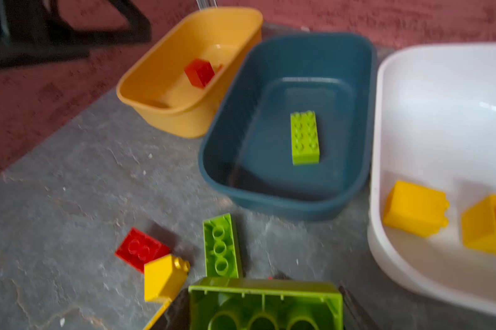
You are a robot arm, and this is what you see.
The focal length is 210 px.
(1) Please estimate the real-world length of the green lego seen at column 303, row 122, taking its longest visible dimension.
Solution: 6.7 centimeters
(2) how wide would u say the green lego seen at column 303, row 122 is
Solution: 3.2 centimeters
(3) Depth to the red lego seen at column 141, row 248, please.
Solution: 23.0 centimeters
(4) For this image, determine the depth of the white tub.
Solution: 23.9 centimeters
